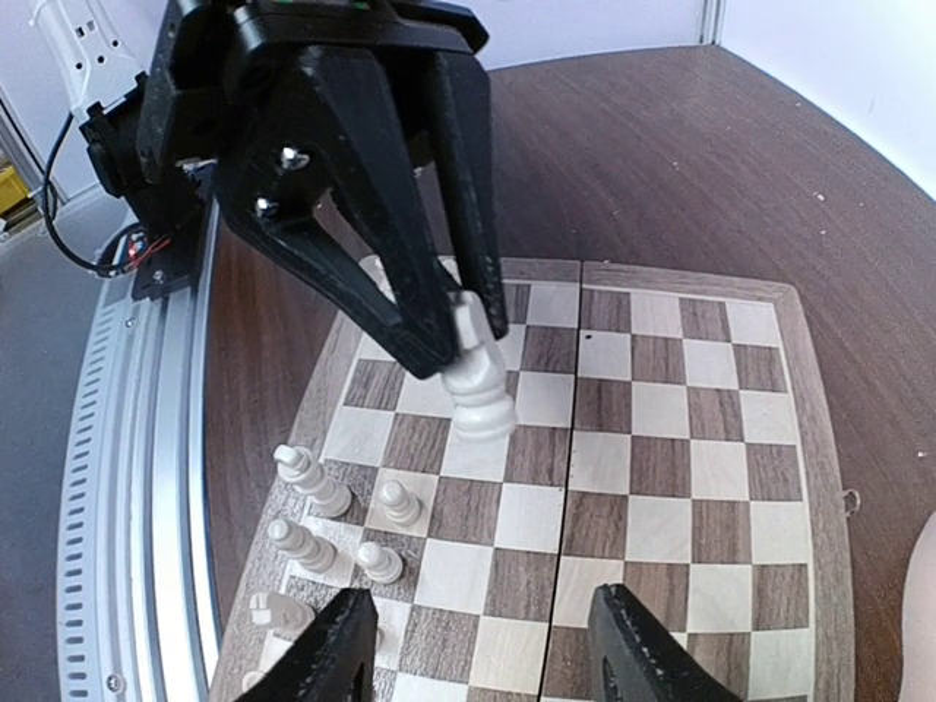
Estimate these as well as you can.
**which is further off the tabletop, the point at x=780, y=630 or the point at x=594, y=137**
The point at x=780, y=630

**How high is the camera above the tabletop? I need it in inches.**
Approximately 9.3 in

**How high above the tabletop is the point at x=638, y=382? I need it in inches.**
Approximately 1.0 in

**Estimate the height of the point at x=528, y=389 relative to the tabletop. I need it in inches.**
Approximately 1.0 in

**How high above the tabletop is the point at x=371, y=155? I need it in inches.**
Approximately 7.3 in

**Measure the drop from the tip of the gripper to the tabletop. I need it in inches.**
Approximately 5.2 in

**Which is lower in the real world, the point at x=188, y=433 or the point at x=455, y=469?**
The point at x=188, y=433

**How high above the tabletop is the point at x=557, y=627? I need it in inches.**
Approximately 1.0 in

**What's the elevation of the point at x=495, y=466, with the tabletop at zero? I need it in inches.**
Approximately 1.0 in

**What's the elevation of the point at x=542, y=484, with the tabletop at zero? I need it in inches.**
Approximately 1.0 in

